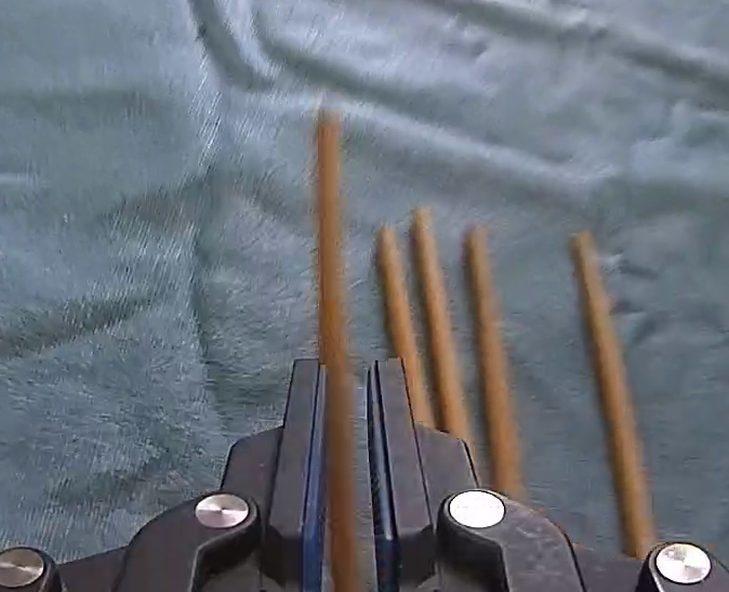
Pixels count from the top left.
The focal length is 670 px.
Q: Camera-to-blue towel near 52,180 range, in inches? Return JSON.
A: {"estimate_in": 8.2}
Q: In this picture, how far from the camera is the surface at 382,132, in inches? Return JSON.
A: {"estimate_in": 10.1}
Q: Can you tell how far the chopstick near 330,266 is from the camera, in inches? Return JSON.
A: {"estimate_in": 8.7}
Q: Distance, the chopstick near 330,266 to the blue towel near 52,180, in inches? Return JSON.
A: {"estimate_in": 4.0}
